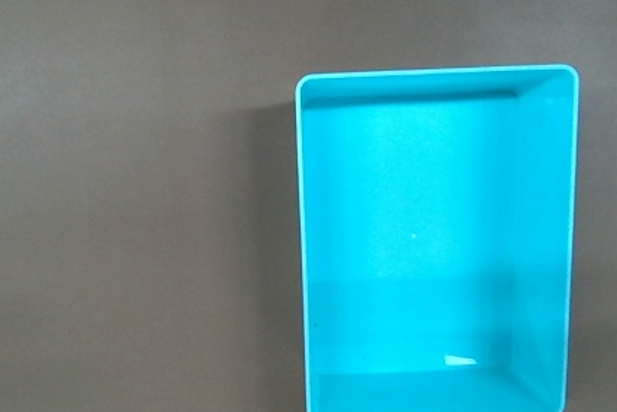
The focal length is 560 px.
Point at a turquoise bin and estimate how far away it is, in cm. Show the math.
Pixel: (438, 172)
Edges: (302, 251), (571, 241)
Apparent span = √((571 - 302)² + (251 - 241)²) = 269 px
Real span ≈ 25.2 cm
Depth = focal length · real span / apparent span = 560 · 25.2 / 269 = 52.5 cm
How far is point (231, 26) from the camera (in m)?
0.558
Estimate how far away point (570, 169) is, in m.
0.481
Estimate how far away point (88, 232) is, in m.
0.589
